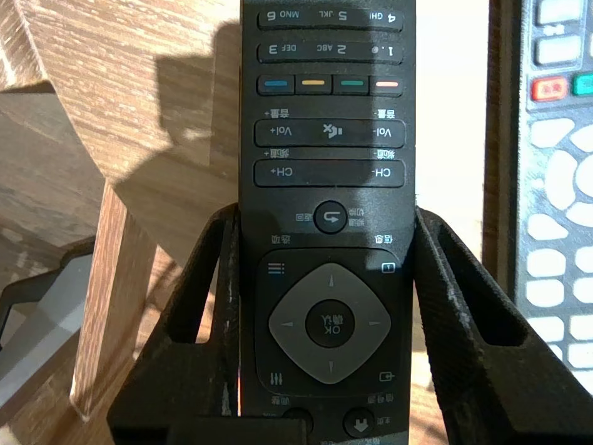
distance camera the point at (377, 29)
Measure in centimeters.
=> It's about 8.5 centimeters away.
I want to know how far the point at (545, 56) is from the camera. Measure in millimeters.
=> Close to 124 millimeters.
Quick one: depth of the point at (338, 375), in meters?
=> The depth is 0.085 meters.
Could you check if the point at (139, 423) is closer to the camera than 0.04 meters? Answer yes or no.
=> No.
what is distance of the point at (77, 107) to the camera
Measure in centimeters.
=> I'd say 15.7 centimeters.
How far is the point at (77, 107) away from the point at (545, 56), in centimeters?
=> roughly 16.6 centimeters
